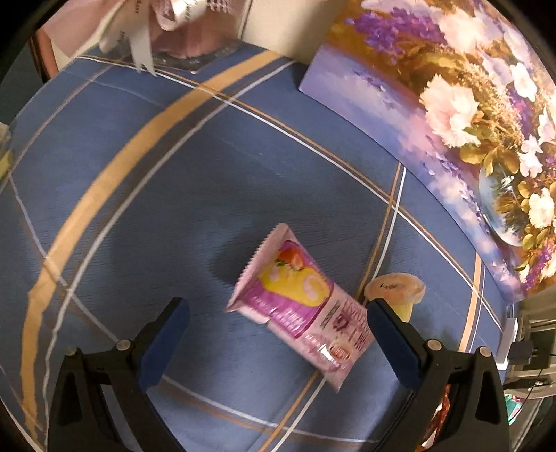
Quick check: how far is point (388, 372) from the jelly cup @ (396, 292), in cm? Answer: About 8.4 cm, straight-line.
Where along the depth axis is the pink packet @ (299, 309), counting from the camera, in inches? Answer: About 4.3 in from the camera.
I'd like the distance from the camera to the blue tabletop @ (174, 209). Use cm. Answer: The depth is 14.2 cm.
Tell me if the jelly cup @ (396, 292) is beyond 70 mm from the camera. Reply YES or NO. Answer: YES.
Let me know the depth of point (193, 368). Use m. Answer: About 0.117 m from the camera.
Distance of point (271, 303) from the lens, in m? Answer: 0.108 m.
